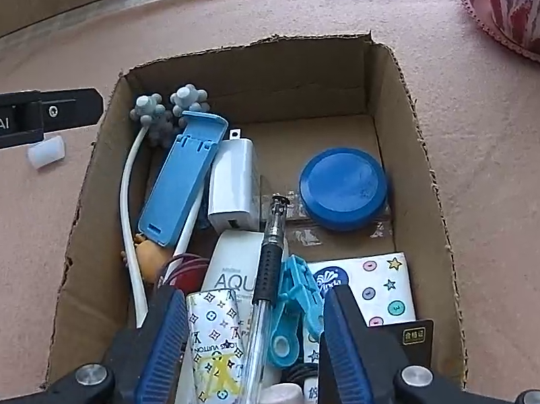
Q: need width of the blue round lid near [342, 185]
(in cm)
A: 4.9
Q: Quick question, how long is the blue clip near [188, 161]? (in cm)
A: 7.9
Q: I'd like the distance from the camera to the blue round lid near [342, 185]. (in cm)
A: 22.9
Q: Guess how far the blue clip near [188, 161] is from the lens. (in cm)
A: 23.1
